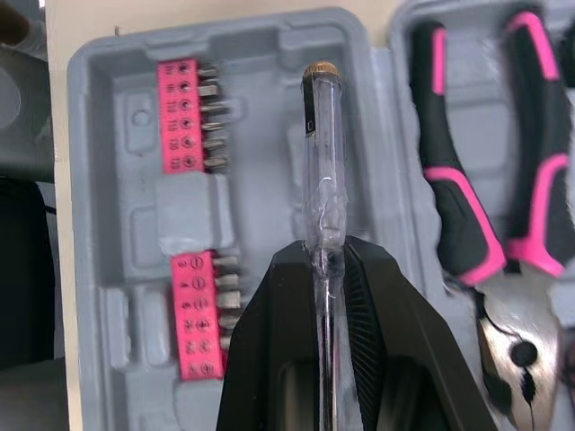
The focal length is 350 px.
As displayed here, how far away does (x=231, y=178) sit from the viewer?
0.141 metres

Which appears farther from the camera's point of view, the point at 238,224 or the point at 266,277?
the point at 238,224

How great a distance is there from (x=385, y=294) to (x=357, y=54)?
4.05 inches

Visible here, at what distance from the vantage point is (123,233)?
0.472 feet

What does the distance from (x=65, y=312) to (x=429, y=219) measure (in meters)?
0.155

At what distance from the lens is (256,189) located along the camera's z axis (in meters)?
0.140

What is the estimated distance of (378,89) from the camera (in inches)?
5.32

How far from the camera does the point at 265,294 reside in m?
0.073

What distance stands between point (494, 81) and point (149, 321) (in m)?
0.166

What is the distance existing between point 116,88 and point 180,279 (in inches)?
3.45

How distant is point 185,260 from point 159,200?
0.083ft

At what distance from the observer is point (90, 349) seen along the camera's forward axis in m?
0.134

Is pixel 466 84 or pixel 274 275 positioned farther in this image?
pixel 466 84

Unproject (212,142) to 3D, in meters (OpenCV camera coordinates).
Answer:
(-0.030, -0.030, 0.141)

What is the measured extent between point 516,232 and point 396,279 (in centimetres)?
8.2

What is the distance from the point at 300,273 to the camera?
74 mm

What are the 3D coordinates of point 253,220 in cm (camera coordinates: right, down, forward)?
(-1.4, 0.2, 13.9)

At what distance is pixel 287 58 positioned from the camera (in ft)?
0.466

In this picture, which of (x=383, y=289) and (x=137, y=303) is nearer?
(x=383, y=289)

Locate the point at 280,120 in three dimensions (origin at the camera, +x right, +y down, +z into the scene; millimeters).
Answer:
(-3, -39, 143)

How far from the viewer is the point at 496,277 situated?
12.7 centimetres
